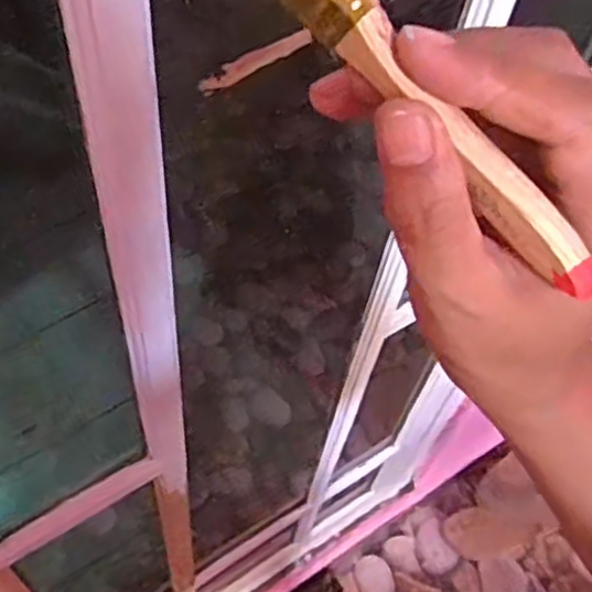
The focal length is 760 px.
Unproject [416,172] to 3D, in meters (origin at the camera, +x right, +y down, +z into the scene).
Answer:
(0.031, -0.033, 0.200)

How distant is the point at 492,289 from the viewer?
8.95 inches

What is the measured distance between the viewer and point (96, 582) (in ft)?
4.46

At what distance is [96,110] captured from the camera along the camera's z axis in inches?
10.57

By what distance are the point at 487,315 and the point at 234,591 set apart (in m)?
1.17

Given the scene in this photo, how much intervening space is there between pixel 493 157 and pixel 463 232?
22 millimetres

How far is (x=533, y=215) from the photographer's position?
0.20 m

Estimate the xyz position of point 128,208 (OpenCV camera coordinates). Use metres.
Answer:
(-0.073, -0.038, 0.322)

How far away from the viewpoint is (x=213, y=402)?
5.006ft

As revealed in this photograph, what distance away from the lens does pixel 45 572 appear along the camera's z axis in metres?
1.33

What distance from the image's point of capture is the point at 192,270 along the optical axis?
147.8 cm

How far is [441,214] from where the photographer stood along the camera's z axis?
8.04 inches

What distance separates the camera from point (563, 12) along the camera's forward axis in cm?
51.9

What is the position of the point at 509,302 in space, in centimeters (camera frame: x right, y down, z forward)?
(6.2, 0.1, 23.1)
